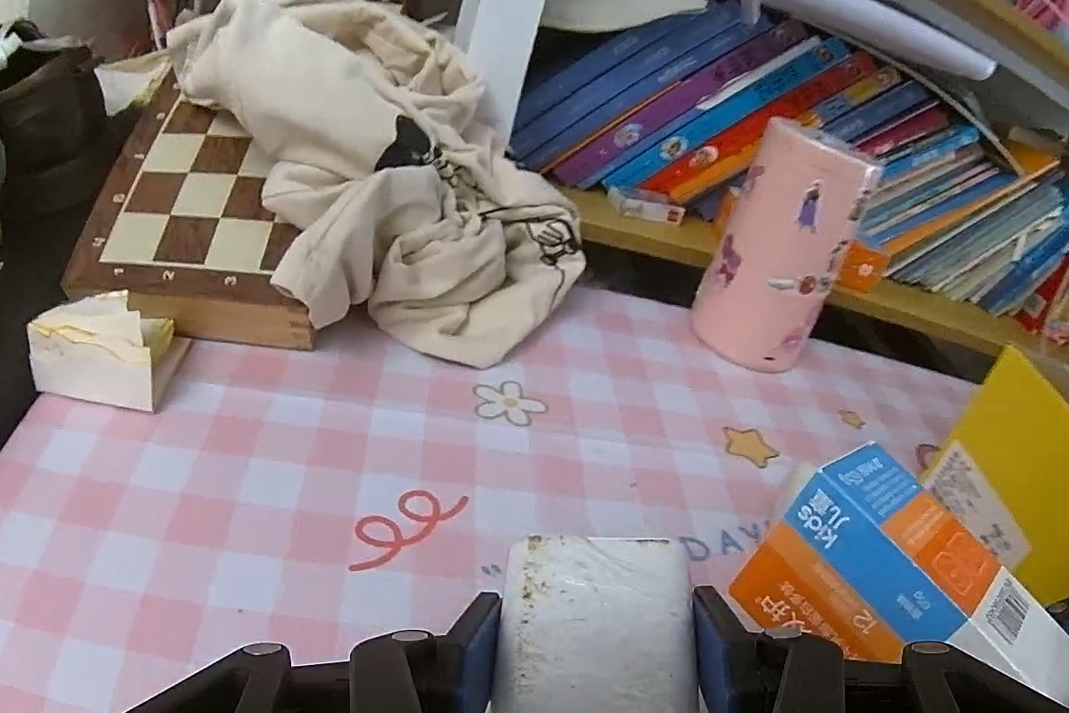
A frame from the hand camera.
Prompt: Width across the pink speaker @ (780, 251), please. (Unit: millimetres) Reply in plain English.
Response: The pink speaker @ (780, 251) has a width of 87 millimetres.

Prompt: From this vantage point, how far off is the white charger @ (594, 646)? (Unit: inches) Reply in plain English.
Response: In this image, the depth of the white charger @ (594, 646) is roughly 5.1 inches.

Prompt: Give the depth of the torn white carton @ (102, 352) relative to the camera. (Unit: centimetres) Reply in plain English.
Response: The range from the camera to the torn white carton @ (102, 352) is 25.3 centimetres.

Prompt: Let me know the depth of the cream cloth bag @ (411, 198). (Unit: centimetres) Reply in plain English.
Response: The distance between the lens and the cream cloth bag @ (411, 198) is 33.4 centimetres.

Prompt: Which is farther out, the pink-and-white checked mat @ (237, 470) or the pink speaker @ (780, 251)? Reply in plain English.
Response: Of the pink-and-white checked mat @ (237, 470) and the pink speaker @ (780, 251), the more remote from the camera is the pink speaker.

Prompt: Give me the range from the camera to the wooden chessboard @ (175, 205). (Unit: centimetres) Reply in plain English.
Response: The wooden chessboard @ (175, 205) sits 29.7 centimetres from the camera.

